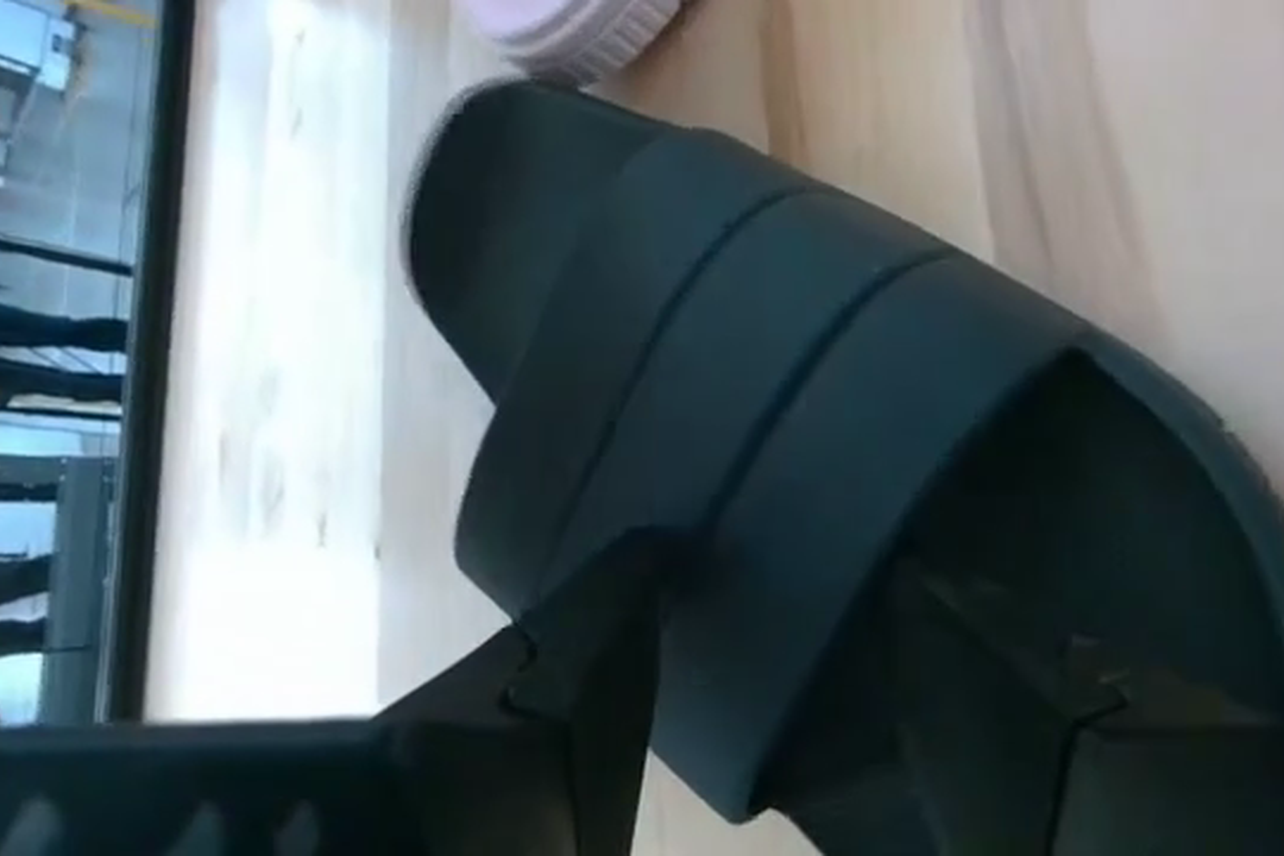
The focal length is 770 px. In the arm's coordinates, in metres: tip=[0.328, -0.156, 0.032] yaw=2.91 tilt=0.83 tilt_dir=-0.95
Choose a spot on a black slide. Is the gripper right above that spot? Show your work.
Black slide: pixel (783, 384)
Going straight down, the gripper lands at: (768, 569)
Offset right in the picture ≈ 0.004 m
Offset up in the picture ≈ 0.027 m
Picture right, in the arm's axes = (cos(yaw), sin(yaw)) = (cos(2.91), sin(2.91)) = (-0.973, 0.230)
Picture up, in the arm's axes = (-sin(yaw), cos(yaw)) = (-0.230, -0.973)
Move = offset right * picture right + offset up * picture up = 0.004 * (-0.973, 0.230) + 0.027 * (-0.230, -0.973) = (-0.010, -0.025) m
Goal = tip + move = (0.328, -0.156) + (-0.010, -0.025) = (0.318, -0.181) m
Length of the move = sqrt((-0.010)^2 + (-0.025)^2) = 0.027 m
Lined up (within 0.02 m)? 0.027 >= 0.02, so no
